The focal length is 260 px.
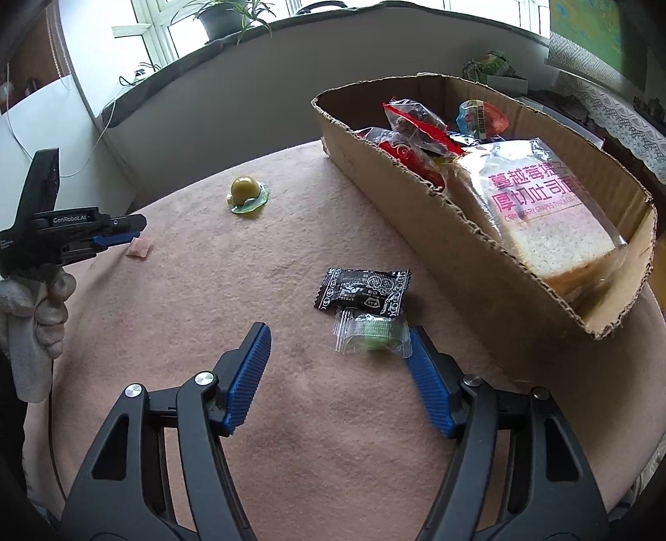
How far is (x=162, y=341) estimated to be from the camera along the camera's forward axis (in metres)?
0.146

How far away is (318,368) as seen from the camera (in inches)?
4.75

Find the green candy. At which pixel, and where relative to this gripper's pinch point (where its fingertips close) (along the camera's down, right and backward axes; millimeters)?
[372,334], offset (-2, 17, 9)

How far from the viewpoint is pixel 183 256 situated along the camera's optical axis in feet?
0.636

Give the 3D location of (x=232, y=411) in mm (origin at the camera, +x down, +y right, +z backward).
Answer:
(46, -32, -66)

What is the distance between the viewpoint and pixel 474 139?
175 millimetres

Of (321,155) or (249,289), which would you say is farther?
(321,155)

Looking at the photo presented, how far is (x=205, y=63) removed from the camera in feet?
1.424

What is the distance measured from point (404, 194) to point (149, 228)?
27.4cm

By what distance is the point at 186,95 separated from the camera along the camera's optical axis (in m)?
0.484

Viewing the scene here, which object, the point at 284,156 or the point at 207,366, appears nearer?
the point at 207,366

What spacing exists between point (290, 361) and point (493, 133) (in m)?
0.236

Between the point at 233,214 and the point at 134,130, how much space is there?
2.162 ft

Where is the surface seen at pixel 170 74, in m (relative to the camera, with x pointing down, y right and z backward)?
(-0.486, -0.421, -0.421)

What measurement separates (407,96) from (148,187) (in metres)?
0.807

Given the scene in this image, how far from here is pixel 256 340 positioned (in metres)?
0.100

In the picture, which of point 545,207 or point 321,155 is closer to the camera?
point 545,207

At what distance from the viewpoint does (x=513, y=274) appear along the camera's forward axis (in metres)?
0.066
